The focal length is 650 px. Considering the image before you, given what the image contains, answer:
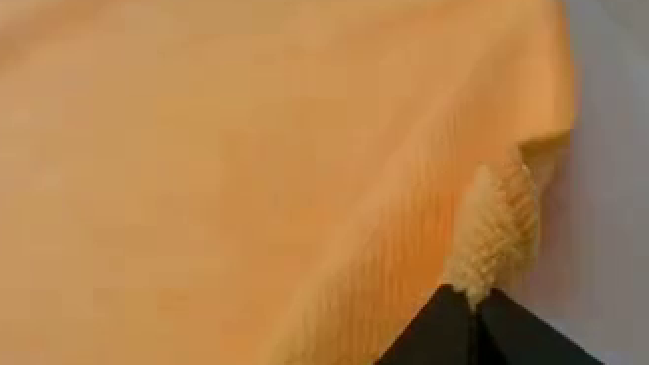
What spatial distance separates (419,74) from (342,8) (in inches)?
1.98

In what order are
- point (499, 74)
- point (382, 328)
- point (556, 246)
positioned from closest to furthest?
point (382, 328) < point (556, 246) < point (499, 74)

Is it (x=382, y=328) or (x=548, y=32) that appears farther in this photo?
(x=548, y=32)

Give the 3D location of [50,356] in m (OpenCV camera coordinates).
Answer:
(-0.064, 0.041, 0.161)

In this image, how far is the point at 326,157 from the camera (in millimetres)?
179

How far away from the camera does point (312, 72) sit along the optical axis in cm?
20.6

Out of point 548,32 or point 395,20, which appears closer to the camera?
point 548,32

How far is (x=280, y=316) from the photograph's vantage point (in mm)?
145

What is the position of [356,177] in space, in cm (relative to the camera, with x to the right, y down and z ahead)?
(0.9, -0.1, 16.9)

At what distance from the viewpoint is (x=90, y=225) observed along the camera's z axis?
0.608 feet

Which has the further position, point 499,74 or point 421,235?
point 499,74

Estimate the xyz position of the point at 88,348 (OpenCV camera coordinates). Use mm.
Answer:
(-55, 39, 159)

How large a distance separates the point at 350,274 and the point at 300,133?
65 millimetres

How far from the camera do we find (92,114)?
0.217m

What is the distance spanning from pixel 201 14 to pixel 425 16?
8.4 centimetres

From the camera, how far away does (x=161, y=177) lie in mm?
190

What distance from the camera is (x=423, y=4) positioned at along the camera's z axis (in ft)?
0.710

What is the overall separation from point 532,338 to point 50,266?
140mm

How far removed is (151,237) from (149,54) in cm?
8.3

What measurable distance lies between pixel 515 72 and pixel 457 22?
0.037 meters

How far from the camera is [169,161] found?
0.635ft

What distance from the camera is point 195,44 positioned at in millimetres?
232

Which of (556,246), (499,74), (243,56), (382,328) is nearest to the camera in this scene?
(382,328)
